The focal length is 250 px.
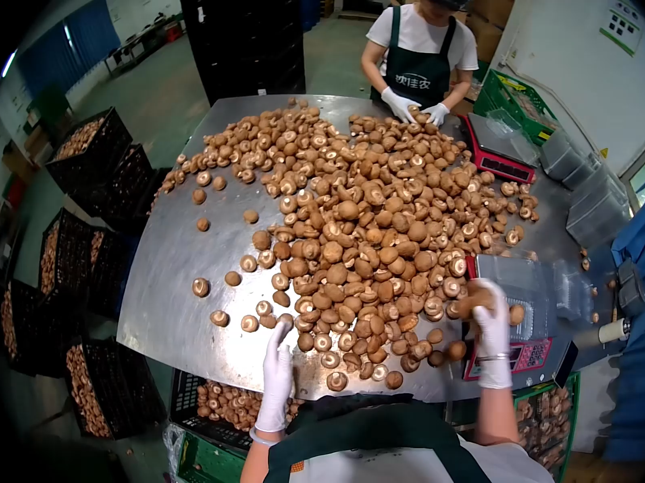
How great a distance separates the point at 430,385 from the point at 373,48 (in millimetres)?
1192

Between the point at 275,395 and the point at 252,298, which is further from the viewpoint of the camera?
the point at 252,298

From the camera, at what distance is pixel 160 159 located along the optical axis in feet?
6.773

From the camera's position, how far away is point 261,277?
62.2cm

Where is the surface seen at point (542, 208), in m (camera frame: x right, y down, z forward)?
(0.957, -0.153, 0.763)

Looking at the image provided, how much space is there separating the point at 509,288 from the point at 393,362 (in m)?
0.322

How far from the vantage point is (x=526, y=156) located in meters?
0.694

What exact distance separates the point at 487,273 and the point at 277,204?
59.9 centimetres

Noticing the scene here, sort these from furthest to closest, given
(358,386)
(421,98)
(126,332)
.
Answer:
(421,98) → (126,332) → (358,386)

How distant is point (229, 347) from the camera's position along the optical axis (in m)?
0.547

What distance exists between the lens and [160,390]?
46.19 inches

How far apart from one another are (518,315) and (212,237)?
32.44 inches

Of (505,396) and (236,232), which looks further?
(236,232)

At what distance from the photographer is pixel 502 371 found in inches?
11.17

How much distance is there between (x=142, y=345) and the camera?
0.541 meters

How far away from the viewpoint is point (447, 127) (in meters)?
0.946

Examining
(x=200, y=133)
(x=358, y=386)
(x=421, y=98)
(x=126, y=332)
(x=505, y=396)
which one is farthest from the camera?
(x=200, y=133)

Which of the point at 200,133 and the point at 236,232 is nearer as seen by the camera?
the point at 236,232

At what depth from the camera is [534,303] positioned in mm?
443

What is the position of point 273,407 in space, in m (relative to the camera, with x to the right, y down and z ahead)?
(-0.085, 0.270, 0.337)

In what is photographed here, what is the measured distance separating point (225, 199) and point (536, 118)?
1.839 m

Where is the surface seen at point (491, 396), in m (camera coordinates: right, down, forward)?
(0.282, 0.265, 0.285)

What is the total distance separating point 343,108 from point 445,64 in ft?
1.568
